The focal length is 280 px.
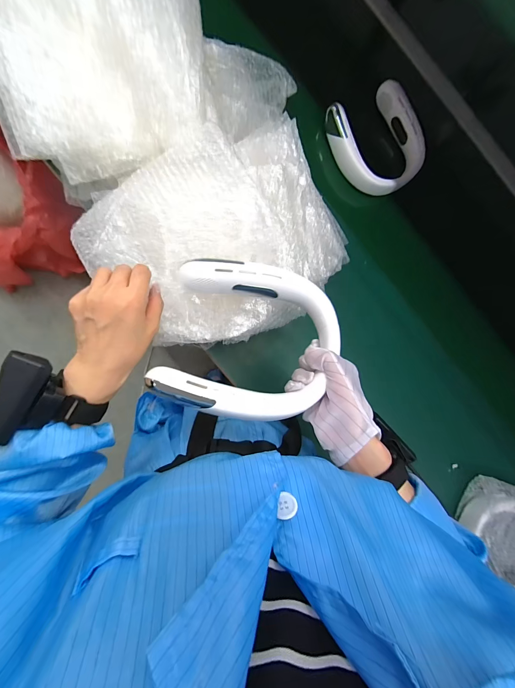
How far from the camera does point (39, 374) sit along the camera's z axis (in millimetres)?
229

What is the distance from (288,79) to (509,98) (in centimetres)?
89.6

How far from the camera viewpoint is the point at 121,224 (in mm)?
369

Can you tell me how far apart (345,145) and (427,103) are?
0.821 meters

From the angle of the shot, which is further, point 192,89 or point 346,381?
point 192,89

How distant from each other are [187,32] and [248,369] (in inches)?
19.58

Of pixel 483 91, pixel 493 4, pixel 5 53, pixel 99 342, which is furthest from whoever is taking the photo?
pixel 483 91

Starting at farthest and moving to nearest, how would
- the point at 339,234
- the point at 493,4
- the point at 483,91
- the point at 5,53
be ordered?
1. the point at 483,91
2. the point at 493,4
3. the point at 339,234
4. the point at 5,53

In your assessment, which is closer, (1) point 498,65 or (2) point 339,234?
(2) point 339,234

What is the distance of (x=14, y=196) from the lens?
986 millimetres

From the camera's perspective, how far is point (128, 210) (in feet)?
1.203

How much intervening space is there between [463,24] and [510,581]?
1.516 meters

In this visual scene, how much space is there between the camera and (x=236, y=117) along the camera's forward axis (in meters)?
0.469

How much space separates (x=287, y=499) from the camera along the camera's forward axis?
0.208 m

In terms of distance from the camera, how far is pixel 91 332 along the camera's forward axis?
27.1 cm

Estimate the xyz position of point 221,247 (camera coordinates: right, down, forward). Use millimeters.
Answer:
(-49, -133, 385)

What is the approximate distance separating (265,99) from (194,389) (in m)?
0.536

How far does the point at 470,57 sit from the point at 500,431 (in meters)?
1.222

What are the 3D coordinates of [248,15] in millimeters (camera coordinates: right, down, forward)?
(-24, -881, 750)

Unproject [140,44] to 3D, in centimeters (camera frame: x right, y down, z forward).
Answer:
(-15.1, -38.5, 36.1)

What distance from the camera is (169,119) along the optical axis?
0.389 metres

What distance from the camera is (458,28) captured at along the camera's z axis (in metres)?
0.896

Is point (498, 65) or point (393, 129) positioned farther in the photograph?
point (498, 65)
